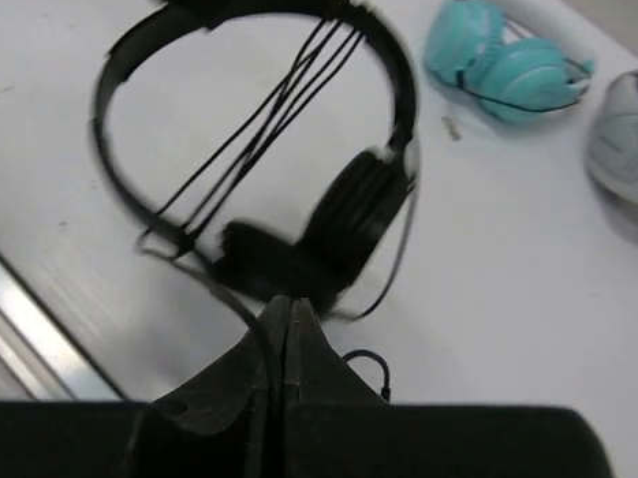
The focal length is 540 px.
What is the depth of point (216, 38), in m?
0.52
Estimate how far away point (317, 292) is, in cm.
26.9
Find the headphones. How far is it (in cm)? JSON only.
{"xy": [525, 78], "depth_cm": 49.7}
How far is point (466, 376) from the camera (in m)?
0.41
